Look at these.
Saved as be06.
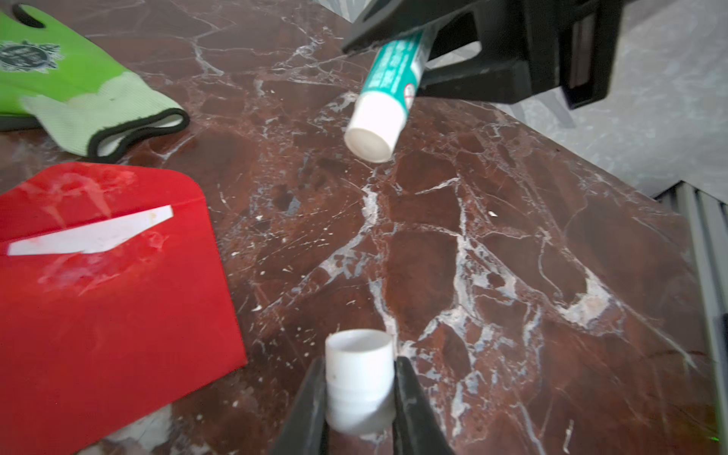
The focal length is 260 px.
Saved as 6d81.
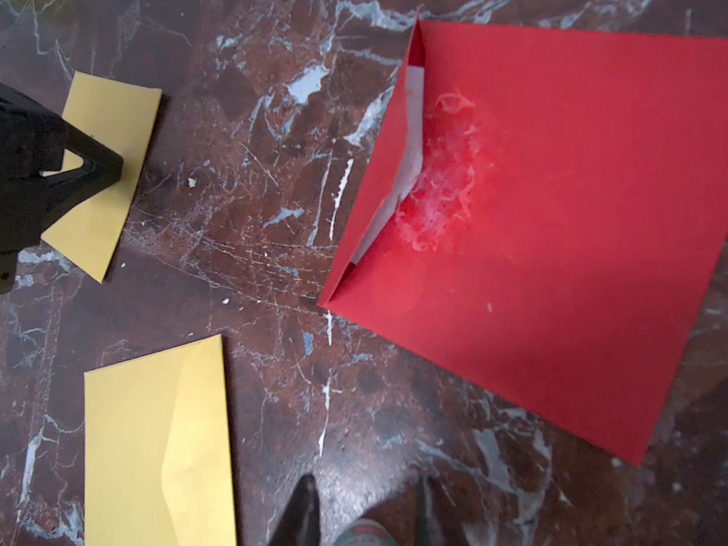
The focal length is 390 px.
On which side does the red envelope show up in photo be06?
left
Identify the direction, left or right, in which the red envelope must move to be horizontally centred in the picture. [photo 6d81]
left
